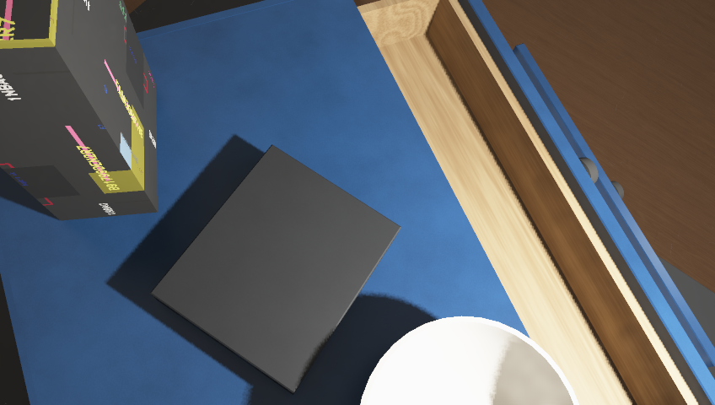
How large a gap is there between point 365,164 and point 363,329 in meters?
0.118

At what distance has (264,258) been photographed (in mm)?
340

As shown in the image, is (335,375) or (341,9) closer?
(335,375)

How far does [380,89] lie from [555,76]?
1520 millimetres

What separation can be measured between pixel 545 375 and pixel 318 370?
134 millimetres

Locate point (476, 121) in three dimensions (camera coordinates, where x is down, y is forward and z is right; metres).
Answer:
(-0.075, 0.516, 0.112)

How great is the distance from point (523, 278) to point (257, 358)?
9.71 inches

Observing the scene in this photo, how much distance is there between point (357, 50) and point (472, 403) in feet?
0.888

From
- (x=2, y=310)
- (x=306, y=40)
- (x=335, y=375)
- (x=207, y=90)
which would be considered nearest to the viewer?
(x=335, y=375)

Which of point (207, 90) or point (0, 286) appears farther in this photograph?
point (0, 286)

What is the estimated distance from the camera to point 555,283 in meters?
0.465

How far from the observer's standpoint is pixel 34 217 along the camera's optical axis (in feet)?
1.166

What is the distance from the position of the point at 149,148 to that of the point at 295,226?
0.109 m

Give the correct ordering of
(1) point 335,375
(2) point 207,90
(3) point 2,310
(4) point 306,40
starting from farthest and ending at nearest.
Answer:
(3) point 2,310, (4) point 306,40, (2) point 207,90, (1) point 335,375

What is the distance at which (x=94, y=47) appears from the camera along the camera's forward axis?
0.834 ft

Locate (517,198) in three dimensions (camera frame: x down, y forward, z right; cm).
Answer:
(-0.3, 49.1, 14.2)

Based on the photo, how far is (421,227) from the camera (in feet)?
1.259

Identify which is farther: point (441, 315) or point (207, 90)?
point (207, 90)

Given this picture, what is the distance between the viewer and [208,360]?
0.335 m

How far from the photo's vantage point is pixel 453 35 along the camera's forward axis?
505 mm

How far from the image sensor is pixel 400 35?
1.742 feet

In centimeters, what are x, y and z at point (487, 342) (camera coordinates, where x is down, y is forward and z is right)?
(8.3, 32.9, 7.8)

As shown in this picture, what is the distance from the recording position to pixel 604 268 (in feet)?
1.364
